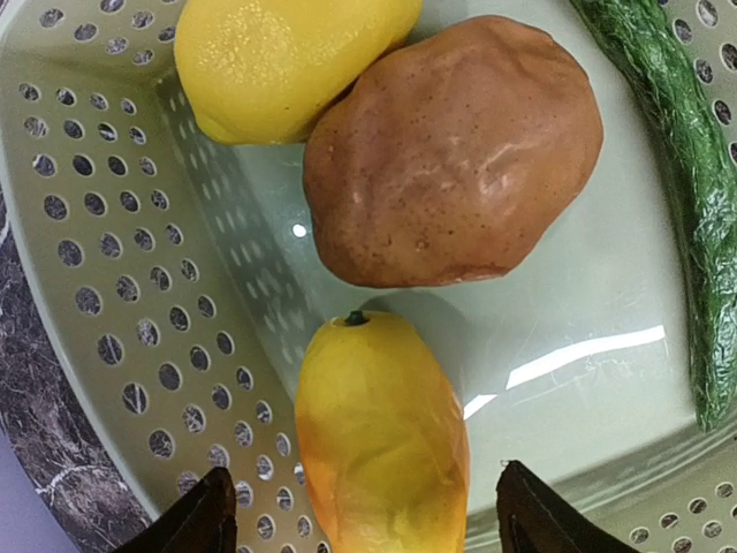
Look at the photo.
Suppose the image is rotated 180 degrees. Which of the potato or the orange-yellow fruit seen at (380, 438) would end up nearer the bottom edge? the potato
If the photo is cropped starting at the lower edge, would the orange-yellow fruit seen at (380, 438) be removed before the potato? yes
